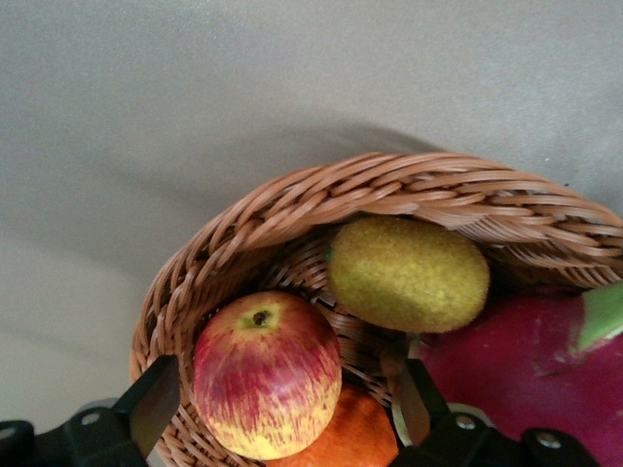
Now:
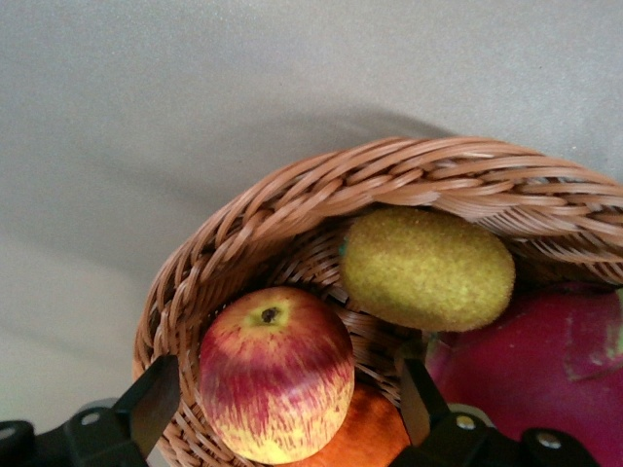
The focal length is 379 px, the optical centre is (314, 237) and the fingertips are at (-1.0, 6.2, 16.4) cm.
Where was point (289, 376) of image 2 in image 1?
[279, 375]
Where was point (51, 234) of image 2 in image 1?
[50, 239]
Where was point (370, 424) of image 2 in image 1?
[357, 422]
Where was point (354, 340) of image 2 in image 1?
[342, 341]
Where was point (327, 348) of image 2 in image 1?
[315, 349]
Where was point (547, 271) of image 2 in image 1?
[524, 276]
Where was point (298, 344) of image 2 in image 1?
[287, 345]
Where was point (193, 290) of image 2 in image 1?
[187, 294]
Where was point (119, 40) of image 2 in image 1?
[117, 56]
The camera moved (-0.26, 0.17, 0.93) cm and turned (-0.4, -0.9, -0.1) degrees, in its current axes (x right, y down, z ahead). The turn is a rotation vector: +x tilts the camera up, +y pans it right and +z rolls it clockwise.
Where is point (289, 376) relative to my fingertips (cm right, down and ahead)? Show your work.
In image 1: (279, 375)
Lens distortion: small
With the camera's turn undone = (279, 375) rotated by (0.4, 0.9, 0.1) degrees = (285, 372)
Parallax in x = 285 - 289 = -4 px, too small to triangulate
Depth by eye ≈ 14.2 cm
Right of the camera = (x - centre x) · depth / focal length = (289 - 314) · 14.2 / 379 = -0.9 cm
Down from the camera = (y - centre y) · depth / focal length = (376 - 237) · 14.2 / 379 = 5.2 cm
Offset = (right, down, depth) - fingertips = (-0.9, 5.2, 14.2) - (-1.0, 6.2, 16.4) = (0.1, -1.0, -2.2) cm
Between the fingers? maybe
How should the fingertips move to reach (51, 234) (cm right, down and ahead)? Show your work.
In image 1: (50, 239)
Lens distortion: small
With the camera's turn undone = (50, 239) rotated by (0.4, 0.9, 0.1) degrees = (59, 236)
Parallax in x = 59 - 51 = 8 px, too small to triangulate
Depth by eye ≈ 21.0 cm
Right of the camera ≈ -14.8 cm
Down from the camera ≈ -0.1 cm
Offset = (right, down, depth) - fingertips = (-14.8, -0.1, 21.0) - (-1.0, 6.2, 16.4) = (-13.8, -6.3, 4.6) cm
Between the fingers? no
